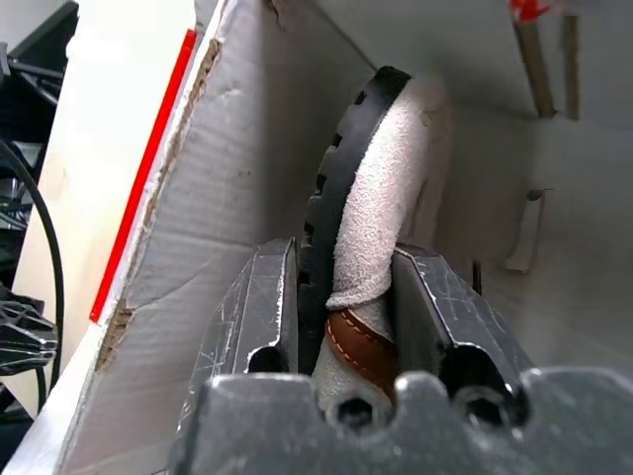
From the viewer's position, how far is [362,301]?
0.084m

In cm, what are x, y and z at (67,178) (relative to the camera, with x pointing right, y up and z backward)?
(-23.8, 5.7, -37.7)

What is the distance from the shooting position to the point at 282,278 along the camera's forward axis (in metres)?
0.073

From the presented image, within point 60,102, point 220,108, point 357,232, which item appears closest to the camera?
point 357,232

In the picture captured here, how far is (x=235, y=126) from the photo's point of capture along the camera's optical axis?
0.403 ft

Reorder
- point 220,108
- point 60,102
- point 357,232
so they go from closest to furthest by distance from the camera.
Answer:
point 357,232 → point 220,108 → point 60,102

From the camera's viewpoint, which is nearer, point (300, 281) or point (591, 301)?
point (300, 281)

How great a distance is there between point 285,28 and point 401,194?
72mm

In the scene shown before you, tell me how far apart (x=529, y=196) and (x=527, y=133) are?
0.073 ft

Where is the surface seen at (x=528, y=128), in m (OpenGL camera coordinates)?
(0.076, 0.038, -0.135)

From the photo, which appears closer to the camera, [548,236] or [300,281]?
[300,281]

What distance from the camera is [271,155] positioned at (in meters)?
0.139

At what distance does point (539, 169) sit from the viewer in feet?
0.430

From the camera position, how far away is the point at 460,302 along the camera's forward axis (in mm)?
69

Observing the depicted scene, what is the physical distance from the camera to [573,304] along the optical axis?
125mm

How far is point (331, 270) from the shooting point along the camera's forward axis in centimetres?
8.4

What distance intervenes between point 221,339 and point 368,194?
0.041 metres

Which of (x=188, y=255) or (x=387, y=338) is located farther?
(x=188, y=255)

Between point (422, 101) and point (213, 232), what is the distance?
0.260 feet

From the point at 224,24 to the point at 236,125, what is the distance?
28 millimetres

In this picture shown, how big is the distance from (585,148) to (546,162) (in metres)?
0.011

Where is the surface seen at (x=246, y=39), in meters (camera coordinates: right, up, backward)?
(-0.019, 0.058, -0.113)

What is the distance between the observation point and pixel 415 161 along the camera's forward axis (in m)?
0.086
